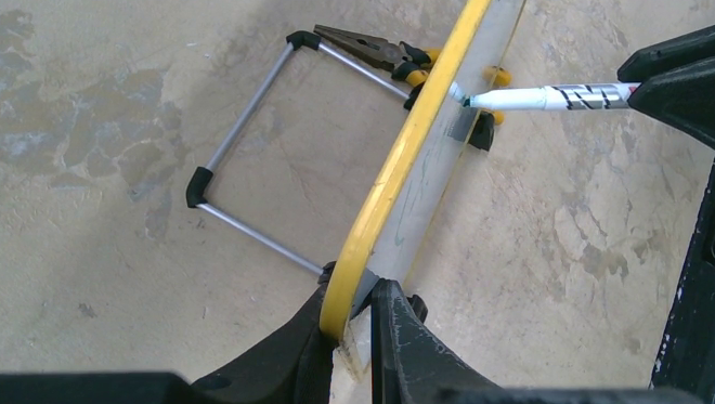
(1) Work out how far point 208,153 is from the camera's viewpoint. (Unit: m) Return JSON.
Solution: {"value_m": 0.312}
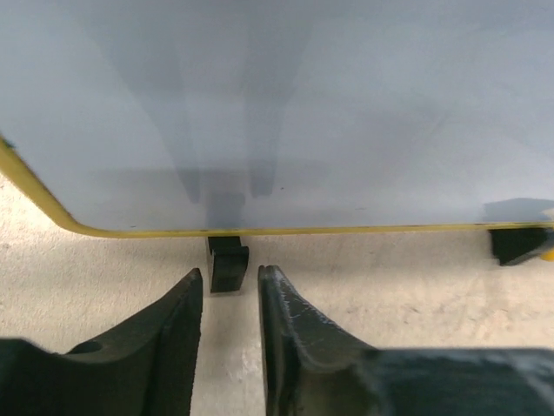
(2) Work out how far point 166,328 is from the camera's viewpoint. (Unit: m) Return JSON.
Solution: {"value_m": 0.085}
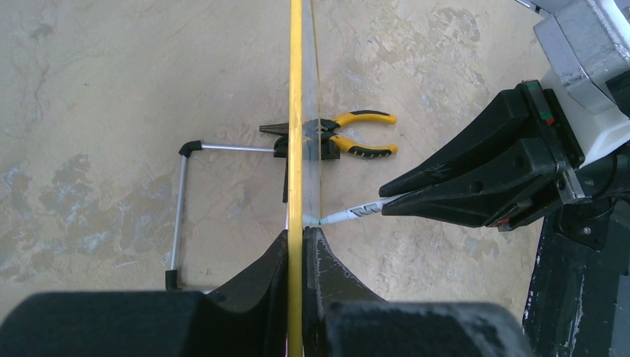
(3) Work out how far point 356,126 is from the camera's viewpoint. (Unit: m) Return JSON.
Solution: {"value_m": 0.390}
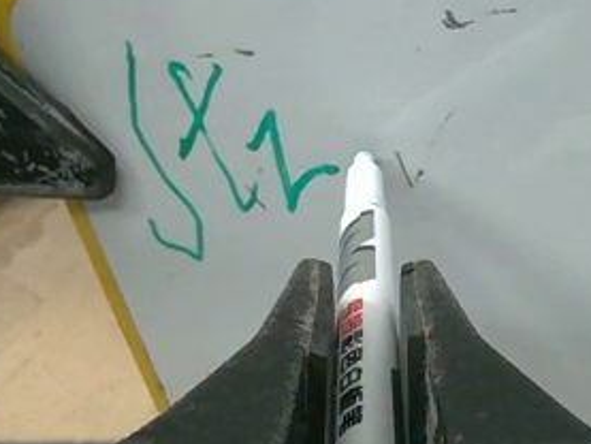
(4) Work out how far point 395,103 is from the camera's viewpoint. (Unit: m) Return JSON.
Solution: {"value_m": 0.198}
